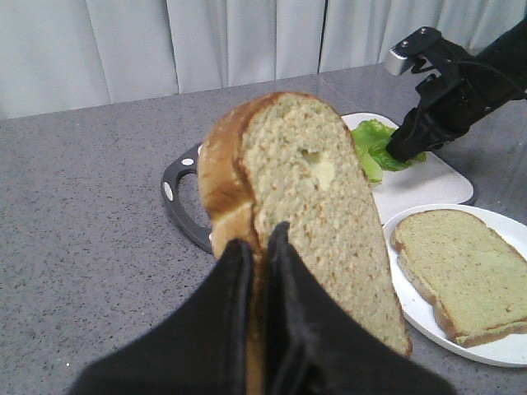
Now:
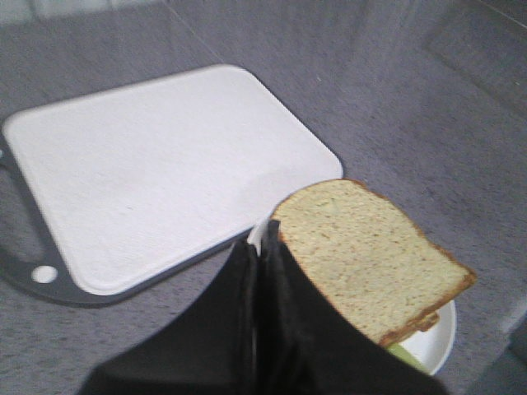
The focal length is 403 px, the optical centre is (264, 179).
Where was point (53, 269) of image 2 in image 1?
hidden
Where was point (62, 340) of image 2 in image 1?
hidden
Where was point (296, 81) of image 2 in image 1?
hidden
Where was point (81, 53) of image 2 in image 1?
hidden
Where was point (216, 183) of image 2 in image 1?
hidden
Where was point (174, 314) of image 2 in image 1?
hidden
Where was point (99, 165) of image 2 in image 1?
hidden
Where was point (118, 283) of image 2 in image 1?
hidden
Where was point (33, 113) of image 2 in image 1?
hidden
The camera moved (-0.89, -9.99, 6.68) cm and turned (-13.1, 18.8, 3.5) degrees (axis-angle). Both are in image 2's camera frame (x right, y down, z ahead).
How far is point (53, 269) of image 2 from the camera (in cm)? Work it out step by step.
In image 1: hidden, so can't triangulate
Depth ≈ 32.6 cm
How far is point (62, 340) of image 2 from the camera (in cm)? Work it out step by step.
In image 1: hidden, so can't triangulate
Depth ≈ 29.8 cm
